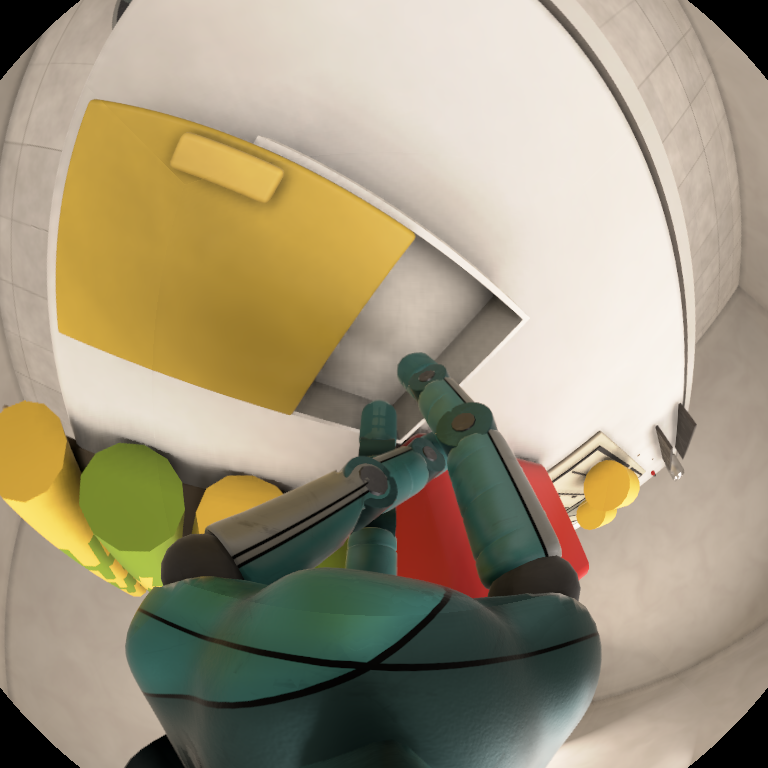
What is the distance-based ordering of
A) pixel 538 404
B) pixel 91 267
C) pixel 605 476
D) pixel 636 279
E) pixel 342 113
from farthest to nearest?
pixel 605 476 > pixel 538 404 > pixel 636 279 > pixel 342 113 > pixel 91 267

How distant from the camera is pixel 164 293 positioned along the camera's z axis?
0.085 m

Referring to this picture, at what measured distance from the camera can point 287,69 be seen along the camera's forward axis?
0.067 m

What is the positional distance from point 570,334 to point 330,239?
208 millimetres

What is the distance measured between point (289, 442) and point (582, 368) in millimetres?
279

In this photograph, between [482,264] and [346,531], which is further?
[482,264]

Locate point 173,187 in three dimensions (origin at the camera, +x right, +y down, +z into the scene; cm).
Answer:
(-6.6, -6.2, 6.1)

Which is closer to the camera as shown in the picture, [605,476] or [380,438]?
[380,438]

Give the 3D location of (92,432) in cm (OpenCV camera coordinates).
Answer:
(-27.4, 4.6, 17.8)

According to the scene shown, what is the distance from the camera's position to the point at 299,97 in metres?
0.078

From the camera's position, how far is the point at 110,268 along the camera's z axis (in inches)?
2.76

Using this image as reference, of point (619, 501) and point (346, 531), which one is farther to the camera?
point (619, 501)

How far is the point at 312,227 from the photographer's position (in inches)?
3.31

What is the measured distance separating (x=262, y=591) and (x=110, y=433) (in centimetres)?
28.1

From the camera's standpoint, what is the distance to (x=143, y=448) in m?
0.197

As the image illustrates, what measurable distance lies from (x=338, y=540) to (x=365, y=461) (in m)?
0.028

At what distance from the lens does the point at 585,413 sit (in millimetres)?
310

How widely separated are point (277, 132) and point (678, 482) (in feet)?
10.589

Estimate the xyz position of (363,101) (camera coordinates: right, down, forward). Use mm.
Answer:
(-9, -120, 84)

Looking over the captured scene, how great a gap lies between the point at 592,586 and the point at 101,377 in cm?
345.4

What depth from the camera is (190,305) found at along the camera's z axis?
9.2 cm

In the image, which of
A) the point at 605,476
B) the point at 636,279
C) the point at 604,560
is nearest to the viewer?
the point at 636,279

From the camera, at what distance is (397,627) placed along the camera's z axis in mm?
20
